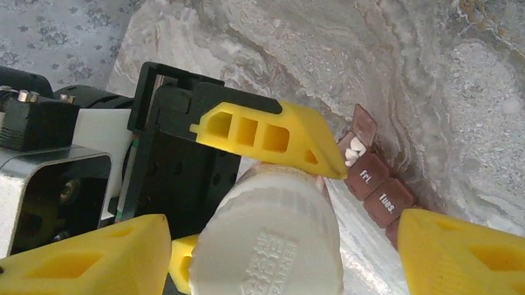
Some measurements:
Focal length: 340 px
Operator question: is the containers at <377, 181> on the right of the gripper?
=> Yes
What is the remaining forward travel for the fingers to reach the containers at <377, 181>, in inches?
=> About 6.6 in
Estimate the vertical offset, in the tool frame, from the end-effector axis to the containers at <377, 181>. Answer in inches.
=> 4.7 in down
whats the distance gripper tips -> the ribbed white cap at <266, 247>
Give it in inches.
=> About 0.3 in
